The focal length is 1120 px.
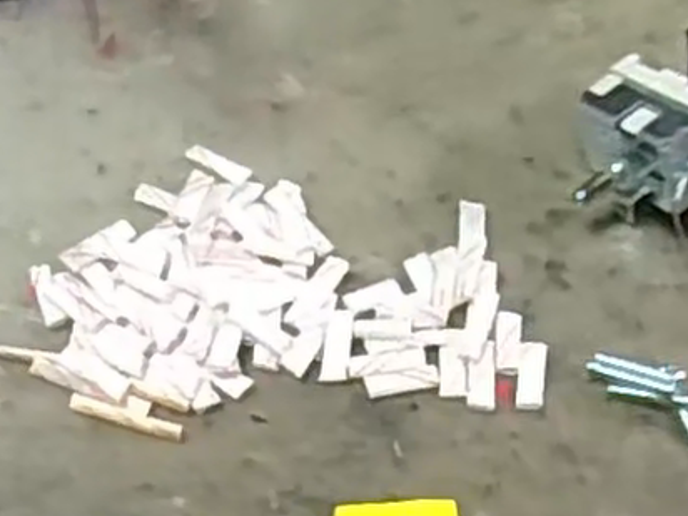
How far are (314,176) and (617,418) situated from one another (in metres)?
0.111

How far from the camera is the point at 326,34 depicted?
0.384 meters

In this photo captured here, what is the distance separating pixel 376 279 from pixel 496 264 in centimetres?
3.5

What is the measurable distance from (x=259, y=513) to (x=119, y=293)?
0.240ft

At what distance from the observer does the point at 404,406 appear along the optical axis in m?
0.305

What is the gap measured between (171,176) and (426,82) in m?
0.092

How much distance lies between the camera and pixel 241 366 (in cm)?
30.1

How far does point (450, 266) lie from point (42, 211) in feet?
0.393

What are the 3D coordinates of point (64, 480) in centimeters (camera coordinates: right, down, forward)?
(-7.2, 5.7, 27.6)

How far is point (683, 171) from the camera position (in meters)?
0.332

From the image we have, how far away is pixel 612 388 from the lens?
317 mm

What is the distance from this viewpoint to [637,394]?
31.5 centimetres

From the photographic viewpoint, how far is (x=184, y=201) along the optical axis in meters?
0.329

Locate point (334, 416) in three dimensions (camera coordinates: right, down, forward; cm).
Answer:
(-0.3, 4.2, 30.0)

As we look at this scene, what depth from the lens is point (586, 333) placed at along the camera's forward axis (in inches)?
12.86

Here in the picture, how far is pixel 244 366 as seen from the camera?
11.86 inches

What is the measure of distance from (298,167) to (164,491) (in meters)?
0.116

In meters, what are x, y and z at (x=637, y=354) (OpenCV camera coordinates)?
(0.078, 0.027, 0.325)
